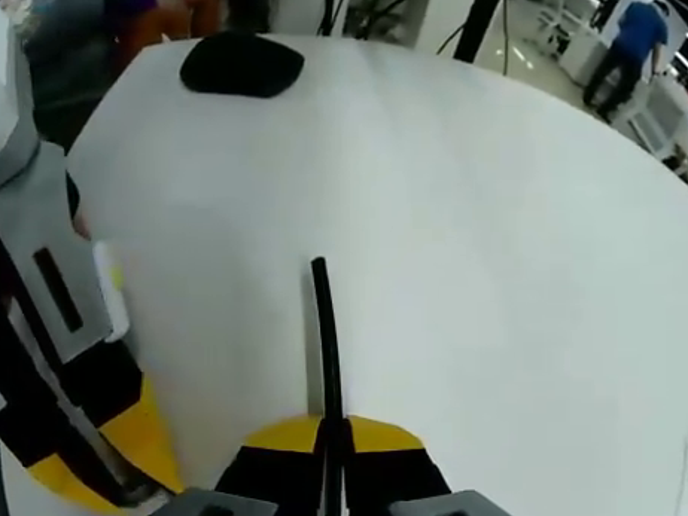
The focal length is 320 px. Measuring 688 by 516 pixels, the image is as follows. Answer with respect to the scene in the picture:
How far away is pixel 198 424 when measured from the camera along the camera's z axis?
11.1 centimetres

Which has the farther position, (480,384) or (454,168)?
(454,168)

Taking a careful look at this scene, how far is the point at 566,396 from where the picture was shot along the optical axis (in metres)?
0.143

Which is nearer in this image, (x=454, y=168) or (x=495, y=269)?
(x=495, y=269)

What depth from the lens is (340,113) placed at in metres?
0.212

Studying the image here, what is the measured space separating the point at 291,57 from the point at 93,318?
0.732ft

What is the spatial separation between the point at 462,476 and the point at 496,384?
5.1 cm

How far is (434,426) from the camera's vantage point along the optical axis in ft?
0.419

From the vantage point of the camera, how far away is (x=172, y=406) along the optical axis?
0.112m

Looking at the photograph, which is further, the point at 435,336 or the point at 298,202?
the point at 298,202

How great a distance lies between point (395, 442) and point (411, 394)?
0.185ft

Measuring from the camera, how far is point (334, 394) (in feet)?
0.390

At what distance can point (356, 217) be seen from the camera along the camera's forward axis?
0.172 metres

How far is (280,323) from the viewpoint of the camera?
0.139 metres

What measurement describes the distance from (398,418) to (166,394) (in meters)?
0.105

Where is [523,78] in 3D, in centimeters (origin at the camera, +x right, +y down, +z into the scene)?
(153.1, -150.6, 201.1)

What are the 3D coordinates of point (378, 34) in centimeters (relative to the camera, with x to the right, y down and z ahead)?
(24.7, -141.2, 162.3)
